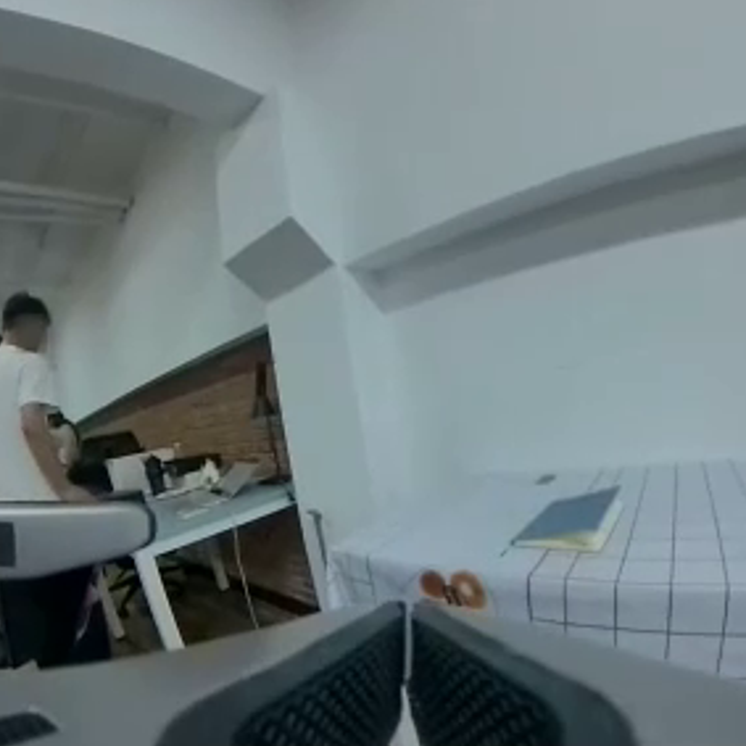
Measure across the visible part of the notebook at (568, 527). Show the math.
Actual span ~ 17.3 cm
Opposite edges: (514, 541), (617, 515)
Apparent span = sqrt((617 - 514)**2 + (541 - 515)**2) = 106 px
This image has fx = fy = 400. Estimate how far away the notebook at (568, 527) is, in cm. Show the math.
Depth = focal length * actual span / apparent span = 400 * 17.3 / 106 = 65.3 cm
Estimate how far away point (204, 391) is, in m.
2.112
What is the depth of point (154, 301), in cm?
216.9
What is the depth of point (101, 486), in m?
1.786
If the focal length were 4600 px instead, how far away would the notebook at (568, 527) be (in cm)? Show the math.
Depth = focal length * actual span / apparent span = 4600 * 17.3 / 106 = 750.8 cm
